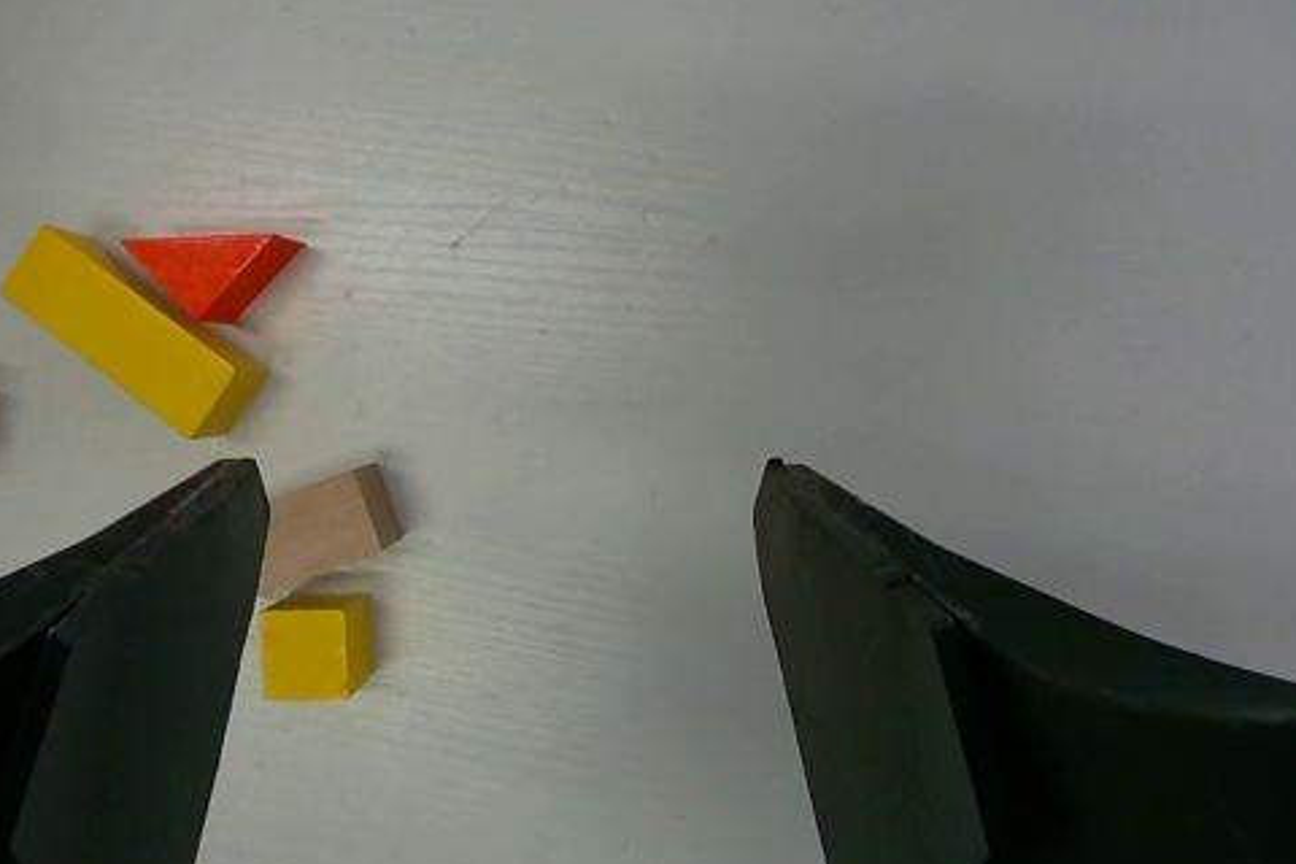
Along the camera's viewing axis, the red triangle is 30.1 centimetres out.
The longest side of the long yellow block at (66, 284) is approximately 7.8 centimetres.
The red triangle at (217, 274) lies at a distance from the long yellow block at (66, 284) of about 4.7 centimetres.
The span of the long yellow block at (66, 284) from edge to edge is 2.6 centimetres.
The width of the small yellow block at (317, 638) is 3.0 centimetres.
